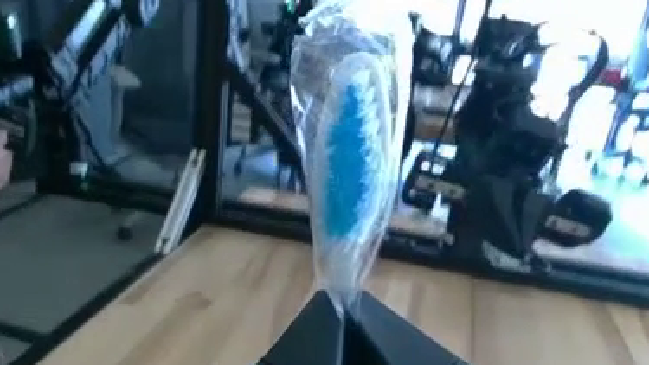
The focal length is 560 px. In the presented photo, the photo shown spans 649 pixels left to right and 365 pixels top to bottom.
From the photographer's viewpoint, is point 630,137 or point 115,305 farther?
point 630,137

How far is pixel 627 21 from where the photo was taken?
412.4 cm

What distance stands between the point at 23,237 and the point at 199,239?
1976 millimetres

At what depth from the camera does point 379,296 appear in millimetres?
649

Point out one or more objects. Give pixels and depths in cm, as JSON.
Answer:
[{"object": "wrapped blue toothbrush", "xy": [350, 177], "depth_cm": 10.1}]

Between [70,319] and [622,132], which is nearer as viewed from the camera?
[70,319]

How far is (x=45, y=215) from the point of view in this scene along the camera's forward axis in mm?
2605

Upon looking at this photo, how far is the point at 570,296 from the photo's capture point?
702 millimetres

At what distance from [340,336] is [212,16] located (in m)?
0.689

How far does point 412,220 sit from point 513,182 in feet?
1.029

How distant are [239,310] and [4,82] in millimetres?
387

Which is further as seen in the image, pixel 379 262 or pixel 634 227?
pixel 634 227

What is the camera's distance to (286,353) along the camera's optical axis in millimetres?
75

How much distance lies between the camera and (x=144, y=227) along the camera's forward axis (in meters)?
0.764

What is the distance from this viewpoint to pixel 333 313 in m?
0.091

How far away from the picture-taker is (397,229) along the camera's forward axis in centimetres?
79.2

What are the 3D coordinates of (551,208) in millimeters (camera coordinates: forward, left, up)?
(527, -209, -25)

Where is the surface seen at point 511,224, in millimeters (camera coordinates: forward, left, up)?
(491, -161, -36)
